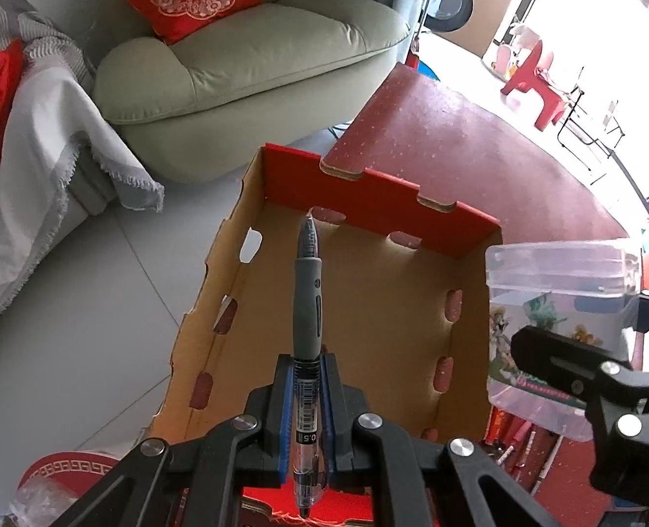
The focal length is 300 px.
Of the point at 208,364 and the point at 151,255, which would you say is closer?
the point at 208,364

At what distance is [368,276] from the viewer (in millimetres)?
305

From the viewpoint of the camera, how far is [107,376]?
2.203 feet

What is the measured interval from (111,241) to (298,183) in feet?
2.80

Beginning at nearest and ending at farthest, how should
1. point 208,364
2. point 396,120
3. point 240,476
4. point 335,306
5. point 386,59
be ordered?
point 240,476, point 208,364, point 335,306, point 396,120, point 386,59

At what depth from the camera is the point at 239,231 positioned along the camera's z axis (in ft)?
0.87

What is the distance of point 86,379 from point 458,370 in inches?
38.07

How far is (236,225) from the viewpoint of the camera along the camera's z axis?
254mm

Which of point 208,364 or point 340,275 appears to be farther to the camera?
point 340,275

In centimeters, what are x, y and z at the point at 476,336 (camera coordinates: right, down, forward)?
(14.3, 6.5, 25.1)

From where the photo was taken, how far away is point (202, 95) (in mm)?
580

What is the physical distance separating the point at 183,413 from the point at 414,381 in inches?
8.57

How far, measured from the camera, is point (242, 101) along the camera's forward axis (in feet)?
2.22

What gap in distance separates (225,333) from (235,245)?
0.270 feet

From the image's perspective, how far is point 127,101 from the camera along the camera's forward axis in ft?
1.62

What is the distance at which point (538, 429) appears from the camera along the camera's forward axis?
0.27 meters

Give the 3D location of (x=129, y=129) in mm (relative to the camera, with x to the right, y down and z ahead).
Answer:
(-460, -337, 562)

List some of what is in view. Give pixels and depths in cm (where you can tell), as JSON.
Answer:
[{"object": "white-draped seat", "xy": [18, 159]}, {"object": "green sofa", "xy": [252, 47], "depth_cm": 60.6}, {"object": "open cardboard box", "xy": [351, 296], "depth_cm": 29.4}, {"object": "grey-grip pen", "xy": [307, 307], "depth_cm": 11.3}]
